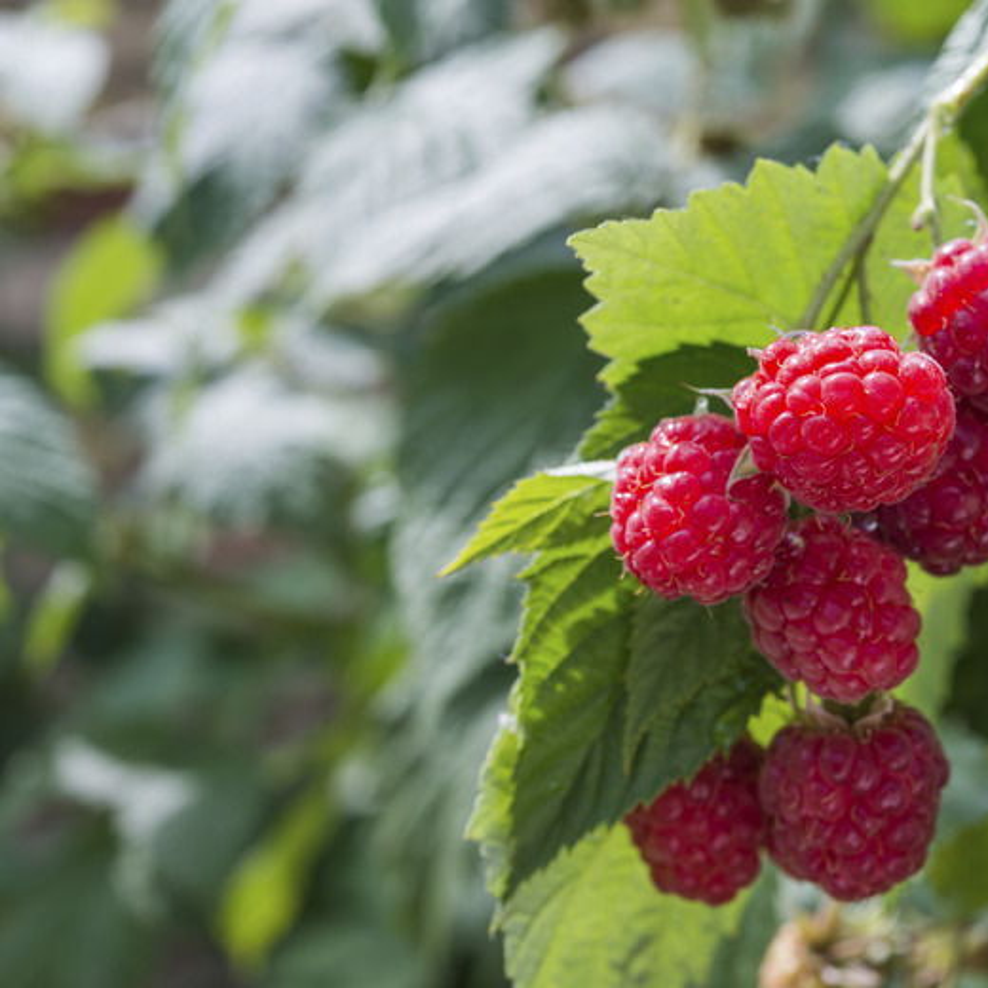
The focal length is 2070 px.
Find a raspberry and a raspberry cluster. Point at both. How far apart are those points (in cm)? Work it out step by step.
Raspberry: at (844, 417), depth ≈ 18.4 cm
Raspberry cluster: at (852, 567), depth ≈ 19.6 cm
Difference in the image plane ≈ 1.4 cm
Depth difference = 19.6 - 18.4 = 1.2 cm
Total distance = √(difference in the image plane² + depth difference²) = √(1.4² + 1.2²) = 1.8 cm
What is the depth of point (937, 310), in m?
0.199
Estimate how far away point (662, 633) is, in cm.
20.3
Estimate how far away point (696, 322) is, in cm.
21.5
